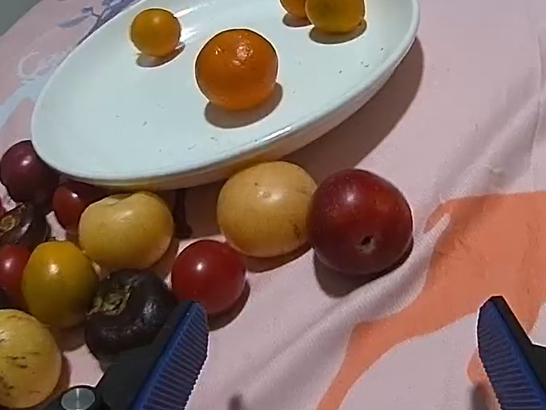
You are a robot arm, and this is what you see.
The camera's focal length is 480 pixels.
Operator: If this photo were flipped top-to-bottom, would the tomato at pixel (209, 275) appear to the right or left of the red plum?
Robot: left
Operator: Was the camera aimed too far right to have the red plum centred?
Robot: no
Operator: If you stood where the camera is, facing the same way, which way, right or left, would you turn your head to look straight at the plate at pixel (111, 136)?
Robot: left
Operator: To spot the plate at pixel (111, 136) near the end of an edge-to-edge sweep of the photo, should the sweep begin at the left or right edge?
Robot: right
